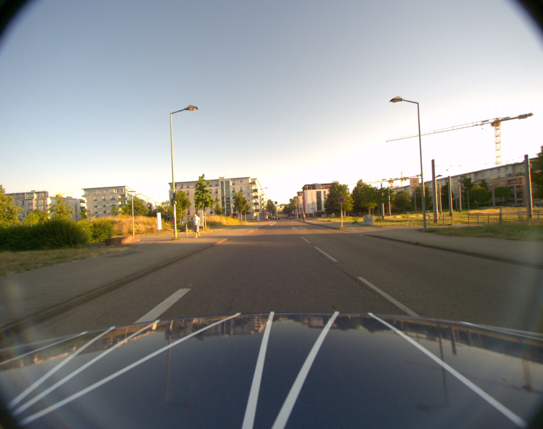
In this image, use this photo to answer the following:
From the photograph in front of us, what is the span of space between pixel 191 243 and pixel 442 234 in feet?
47.9

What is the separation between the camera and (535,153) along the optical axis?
22.9m

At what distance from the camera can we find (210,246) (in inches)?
392

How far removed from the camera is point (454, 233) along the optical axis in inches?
443

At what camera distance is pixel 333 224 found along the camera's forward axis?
25.7m

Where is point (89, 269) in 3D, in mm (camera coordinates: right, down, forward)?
(-5831, 1682, 6075)

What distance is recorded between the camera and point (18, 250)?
1014 cm

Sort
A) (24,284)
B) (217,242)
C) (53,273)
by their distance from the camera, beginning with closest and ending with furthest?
(24,284)
(53,273)
(217,242)

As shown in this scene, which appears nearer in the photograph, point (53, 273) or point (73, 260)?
point (53, 273)

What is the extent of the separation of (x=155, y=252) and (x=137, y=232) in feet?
47.9

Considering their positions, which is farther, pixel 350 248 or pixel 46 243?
pixel 46 243

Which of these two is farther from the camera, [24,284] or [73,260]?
[73,260]

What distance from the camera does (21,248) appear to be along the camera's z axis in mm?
10134

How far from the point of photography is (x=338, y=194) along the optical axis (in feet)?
152

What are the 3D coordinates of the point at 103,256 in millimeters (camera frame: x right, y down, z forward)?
(-7067, 1665, 7961)

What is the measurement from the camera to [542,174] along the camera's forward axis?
20.8 meters

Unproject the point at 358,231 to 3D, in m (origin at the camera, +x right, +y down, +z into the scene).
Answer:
(7.46, 1.30, 16.64)

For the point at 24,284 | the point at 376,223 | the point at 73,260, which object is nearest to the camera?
the point at 24,284

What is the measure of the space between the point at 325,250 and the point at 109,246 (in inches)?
453

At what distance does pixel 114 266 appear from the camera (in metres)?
6.32

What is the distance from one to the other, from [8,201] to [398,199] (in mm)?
76596

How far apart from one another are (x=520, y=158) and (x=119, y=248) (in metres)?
34.2

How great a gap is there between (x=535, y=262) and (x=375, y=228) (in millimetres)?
12495
